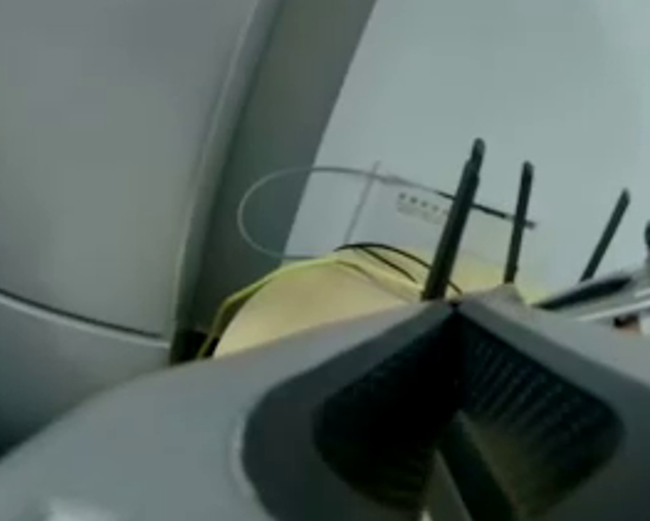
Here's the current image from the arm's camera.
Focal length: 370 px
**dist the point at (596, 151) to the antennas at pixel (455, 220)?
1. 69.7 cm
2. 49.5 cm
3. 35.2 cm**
2

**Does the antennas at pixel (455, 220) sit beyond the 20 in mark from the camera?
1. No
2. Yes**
1

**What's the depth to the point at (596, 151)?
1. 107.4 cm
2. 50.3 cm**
2

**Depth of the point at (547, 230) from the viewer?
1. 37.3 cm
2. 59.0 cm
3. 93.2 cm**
2

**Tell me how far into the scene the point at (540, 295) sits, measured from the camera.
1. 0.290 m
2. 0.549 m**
2

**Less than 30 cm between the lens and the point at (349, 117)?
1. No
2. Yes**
1

